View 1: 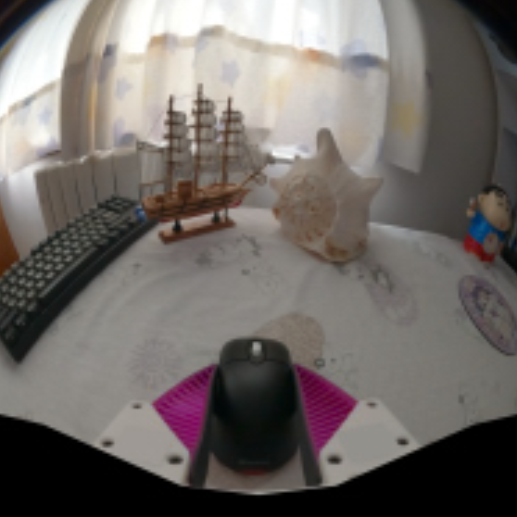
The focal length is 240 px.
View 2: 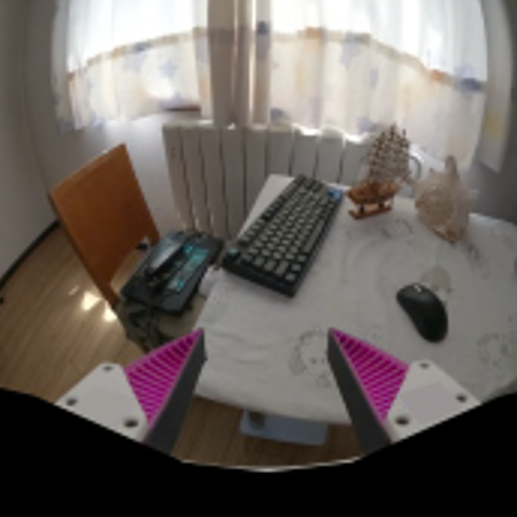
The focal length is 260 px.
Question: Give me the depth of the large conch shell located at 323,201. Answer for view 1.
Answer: 35.3 centimeters

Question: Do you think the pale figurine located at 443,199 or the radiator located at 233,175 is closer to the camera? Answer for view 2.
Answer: the pale figurine

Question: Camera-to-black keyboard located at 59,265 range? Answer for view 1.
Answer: 23.8 centimeters

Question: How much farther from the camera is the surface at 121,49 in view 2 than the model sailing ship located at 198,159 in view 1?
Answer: 31.7 centimeters

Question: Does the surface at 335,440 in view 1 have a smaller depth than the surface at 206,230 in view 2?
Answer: yep

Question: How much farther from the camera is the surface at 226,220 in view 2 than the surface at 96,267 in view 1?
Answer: 86.1 centimeters

